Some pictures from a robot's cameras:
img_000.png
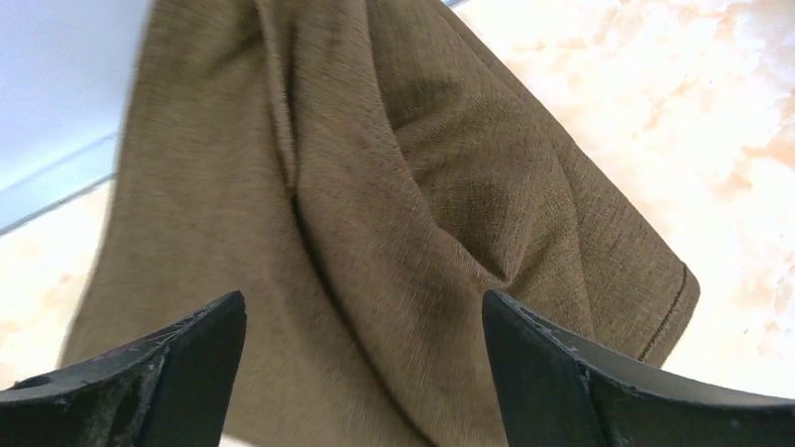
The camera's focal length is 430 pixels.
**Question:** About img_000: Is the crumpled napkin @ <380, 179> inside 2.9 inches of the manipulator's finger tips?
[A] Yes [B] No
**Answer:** [A] Yes

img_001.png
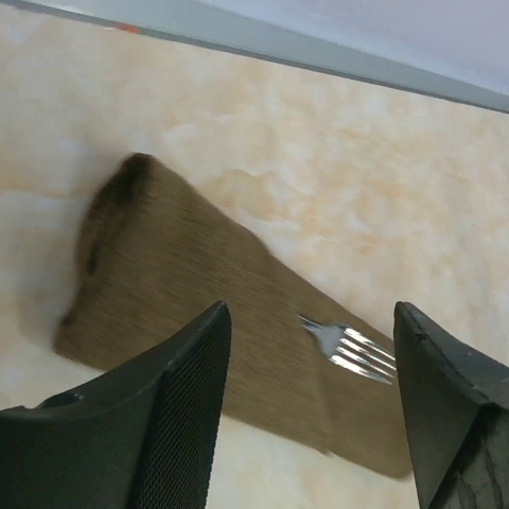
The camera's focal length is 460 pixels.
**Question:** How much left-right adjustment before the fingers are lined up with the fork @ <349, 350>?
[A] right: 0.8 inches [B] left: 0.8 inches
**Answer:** [A] right: 0.8 inches

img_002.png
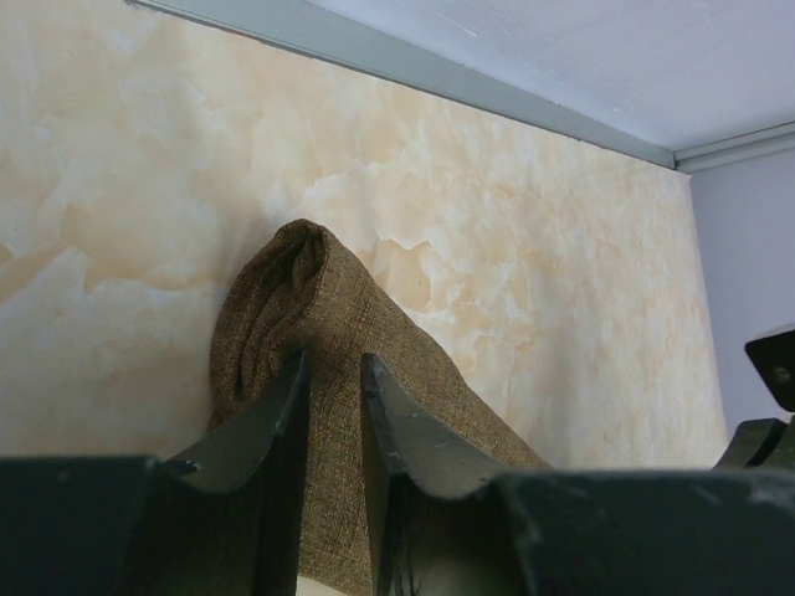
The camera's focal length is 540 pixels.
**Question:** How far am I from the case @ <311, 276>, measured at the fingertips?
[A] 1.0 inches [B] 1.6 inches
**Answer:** [A] 1.0 inches

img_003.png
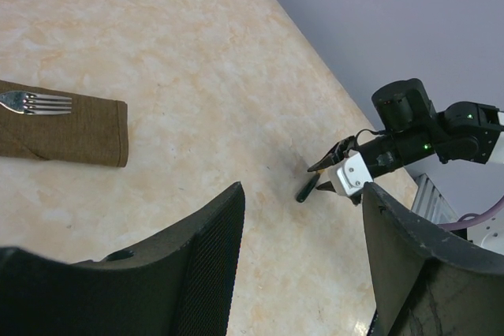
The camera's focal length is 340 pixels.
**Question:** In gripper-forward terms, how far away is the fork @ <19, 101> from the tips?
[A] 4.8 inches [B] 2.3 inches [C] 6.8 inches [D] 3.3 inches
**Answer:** [C] 6.8 inches

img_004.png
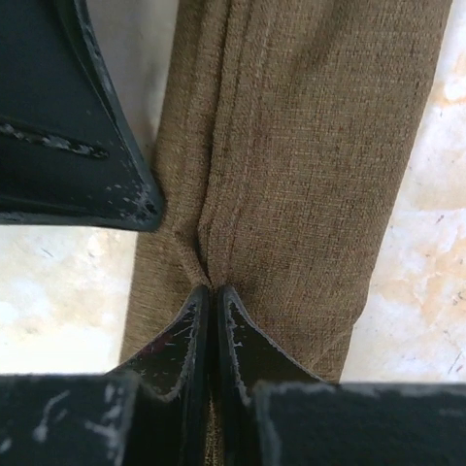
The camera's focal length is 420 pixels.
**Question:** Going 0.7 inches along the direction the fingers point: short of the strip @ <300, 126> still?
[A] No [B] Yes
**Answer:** [B] Yes

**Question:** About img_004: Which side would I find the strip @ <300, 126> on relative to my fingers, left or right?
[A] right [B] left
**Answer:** [A] right

